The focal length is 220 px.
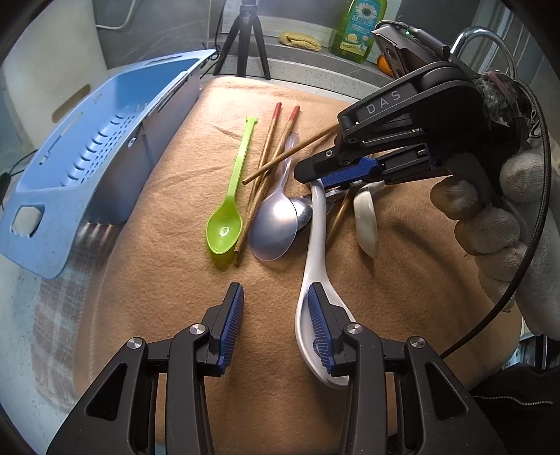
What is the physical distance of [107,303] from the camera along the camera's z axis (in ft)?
0.377

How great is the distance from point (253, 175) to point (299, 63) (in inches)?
15.02

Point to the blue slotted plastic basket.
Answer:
(87, 158)

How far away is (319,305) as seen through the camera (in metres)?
0.098

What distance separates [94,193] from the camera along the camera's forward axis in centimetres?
9.6

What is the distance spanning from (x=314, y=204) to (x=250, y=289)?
3.06 inches

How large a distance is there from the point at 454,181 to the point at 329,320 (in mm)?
106

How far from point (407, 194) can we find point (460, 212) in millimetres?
131

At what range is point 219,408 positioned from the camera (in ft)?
0.312

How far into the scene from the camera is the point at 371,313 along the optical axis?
13.8 cm

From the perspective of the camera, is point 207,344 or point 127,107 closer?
point 207,344

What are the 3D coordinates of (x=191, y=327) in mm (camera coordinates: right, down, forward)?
(-35, 39, 78)

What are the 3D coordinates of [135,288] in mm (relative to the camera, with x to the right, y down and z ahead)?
(-97, 38, 121)

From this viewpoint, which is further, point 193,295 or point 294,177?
point 294,177

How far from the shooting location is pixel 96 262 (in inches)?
5.63

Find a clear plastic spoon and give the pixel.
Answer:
(274, 224)

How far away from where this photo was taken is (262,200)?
167 mm

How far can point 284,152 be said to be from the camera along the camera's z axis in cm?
18.6

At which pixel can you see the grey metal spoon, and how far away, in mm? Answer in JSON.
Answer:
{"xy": [304, 212], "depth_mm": 159}

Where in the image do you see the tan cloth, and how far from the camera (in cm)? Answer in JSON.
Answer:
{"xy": [174, 298], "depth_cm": 12.3}

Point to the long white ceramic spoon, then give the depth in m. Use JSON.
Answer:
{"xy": [315, 242], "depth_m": 0.146}
